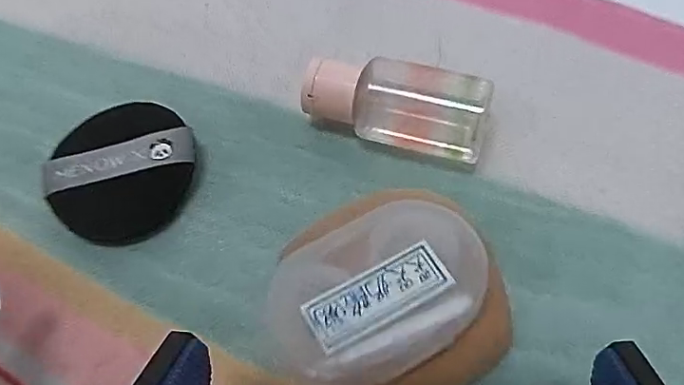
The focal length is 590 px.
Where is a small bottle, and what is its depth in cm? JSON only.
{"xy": [421, 109], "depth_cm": 18.3}
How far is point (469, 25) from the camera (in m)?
0.229
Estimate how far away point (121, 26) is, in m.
0.231
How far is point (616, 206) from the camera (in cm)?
18.6
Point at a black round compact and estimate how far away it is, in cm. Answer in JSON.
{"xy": [120, 174], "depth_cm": 17.5}
